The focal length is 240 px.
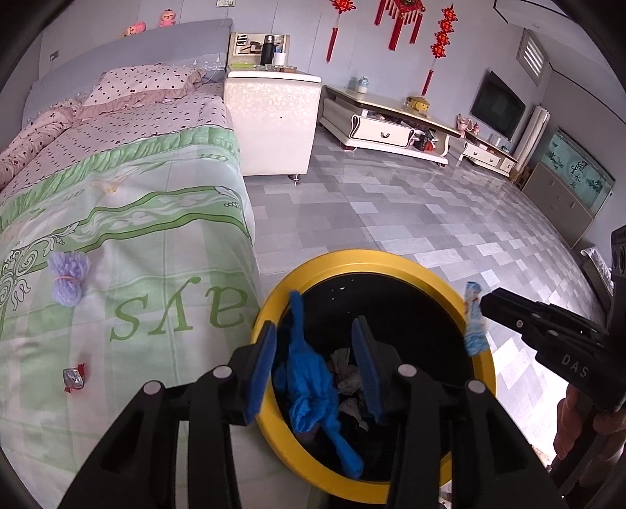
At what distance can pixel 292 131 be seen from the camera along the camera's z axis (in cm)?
105.8

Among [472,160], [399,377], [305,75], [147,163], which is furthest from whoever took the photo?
[472,160]

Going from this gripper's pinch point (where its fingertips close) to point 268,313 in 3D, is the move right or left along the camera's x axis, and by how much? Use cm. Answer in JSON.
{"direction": "left", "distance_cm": 3.8}

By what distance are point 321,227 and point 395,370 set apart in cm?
102.9

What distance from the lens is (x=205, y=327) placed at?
0.211m

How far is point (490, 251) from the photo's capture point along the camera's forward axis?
4.293 feet

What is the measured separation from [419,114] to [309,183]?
4.606ft

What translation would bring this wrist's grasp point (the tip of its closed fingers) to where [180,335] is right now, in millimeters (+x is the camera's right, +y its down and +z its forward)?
(-126, 31, 67)

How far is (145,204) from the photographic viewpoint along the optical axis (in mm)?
305

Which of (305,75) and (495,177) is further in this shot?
(495,177)

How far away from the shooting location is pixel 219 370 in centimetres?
7.5

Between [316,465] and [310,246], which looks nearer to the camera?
[316,465]

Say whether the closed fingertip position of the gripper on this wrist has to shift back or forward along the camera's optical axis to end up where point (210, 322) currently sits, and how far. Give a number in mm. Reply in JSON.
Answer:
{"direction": "forward", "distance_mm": 85}

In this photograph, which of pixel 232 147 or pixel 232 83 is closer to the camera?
pixel 232 147

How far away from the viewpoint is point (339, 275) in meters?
0.277

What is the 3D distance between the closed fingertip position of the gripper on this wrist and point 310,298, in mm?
131

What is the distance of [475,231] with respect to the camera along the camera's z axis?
55.94 inches

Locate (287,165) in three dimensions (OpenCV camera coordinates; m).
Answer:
(-0.138, -0.544, 1.214)

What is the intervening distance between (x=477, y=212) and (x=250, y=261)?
6.746ft

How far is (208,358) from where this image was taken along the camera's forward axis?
0.192 metres

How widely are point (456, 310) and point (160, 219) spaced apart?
417mm

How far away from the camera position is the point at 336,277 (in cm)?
27.7

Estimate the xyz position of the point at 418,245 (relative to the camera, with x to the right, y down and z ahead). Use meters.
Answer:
(0.540, -0.108, 1.147)

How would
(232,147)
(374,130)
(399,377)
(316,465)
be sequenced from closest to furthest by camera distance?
(399,377), (316,465), (232,147), (374,130)

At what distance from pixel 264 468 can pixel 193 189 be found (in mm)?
381

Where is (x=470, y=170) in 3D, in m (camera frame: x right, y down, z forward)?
(2.127, -1.298, 2.561)

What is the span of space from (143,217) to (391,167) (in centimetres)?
186.2
